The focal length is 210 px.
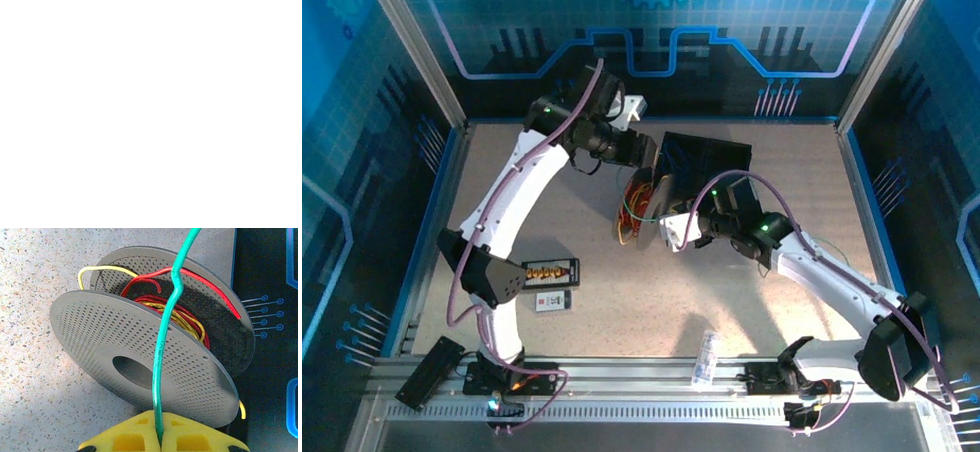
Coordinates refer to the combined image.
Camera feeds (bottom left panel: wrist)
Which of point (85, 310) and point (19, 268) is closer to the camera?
point (85, 310)

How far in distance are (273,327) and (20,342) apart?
0.560 m

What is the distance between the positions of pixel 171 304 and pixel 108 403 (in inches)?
10.16

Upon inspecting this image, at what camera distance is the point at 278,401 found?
48.2 centimetres

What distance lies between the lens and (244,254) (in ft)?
2.202

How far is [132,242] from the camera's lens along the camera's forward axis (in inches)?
14.10

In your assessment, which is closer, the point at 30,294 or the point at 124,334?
the point at 124,334

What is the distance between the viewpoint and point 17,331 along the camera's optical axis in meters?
0.232

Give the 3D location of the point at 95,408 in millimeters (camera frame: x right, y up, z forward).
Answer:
(-73, -93, 289)

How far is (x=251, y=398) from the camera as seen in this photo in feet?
1.727

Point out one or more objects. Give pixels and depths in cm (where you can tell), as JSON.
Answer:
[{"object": "spool", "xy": [119, 335], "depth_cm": 16.7}, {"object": "green cable", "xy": [162, 346]}]

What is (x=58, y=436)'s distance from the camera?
253 millimetres

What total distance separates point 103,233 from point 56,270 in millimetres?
102

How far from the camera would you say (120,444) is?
0.234 ft

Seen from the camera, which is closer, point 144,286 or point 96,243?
point 144,286

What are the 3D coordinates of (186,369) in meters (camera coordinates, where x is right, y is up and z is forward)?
(0.028, -0.022, 0.155)

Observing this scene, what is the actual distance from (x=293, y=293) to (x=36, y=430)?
622 mm

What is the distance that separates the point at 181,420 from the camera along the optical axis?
0.079 m
